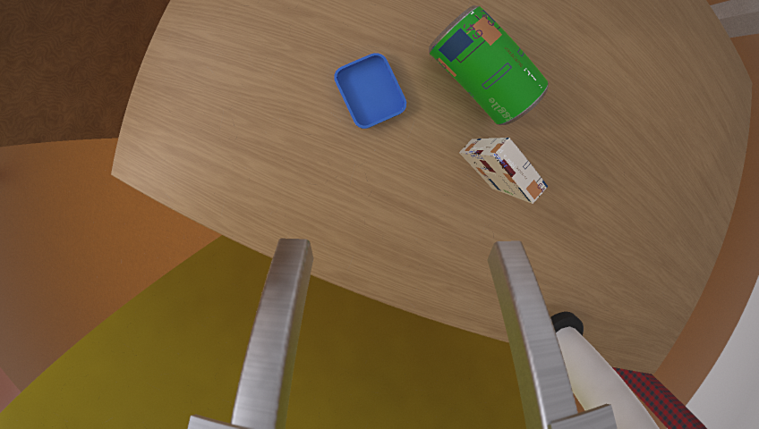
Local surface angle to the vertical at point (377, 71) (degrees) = 90°
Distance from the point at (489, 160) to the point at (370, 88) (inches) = 6 inches
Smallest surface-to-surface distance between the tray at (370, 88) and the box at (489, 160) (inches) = 3 inches
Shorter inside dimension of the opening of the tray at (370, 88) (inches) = 2 inches
